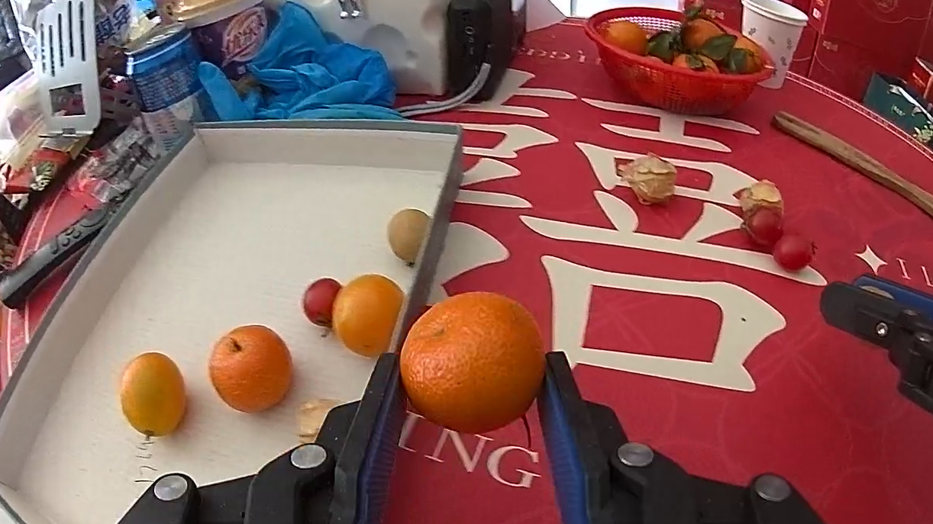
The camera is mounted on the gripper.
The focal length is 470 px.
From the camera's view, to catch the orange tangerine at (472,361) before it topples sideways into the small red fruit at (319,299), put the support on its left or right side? Left
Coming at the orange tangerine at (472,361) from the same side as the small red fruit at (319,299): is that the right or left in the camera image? Left
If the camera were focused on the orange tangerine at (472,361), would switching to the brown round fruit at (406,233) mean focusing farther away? Yes
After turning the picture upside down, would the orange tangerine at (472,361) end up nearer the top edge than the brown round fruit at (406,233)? Yes
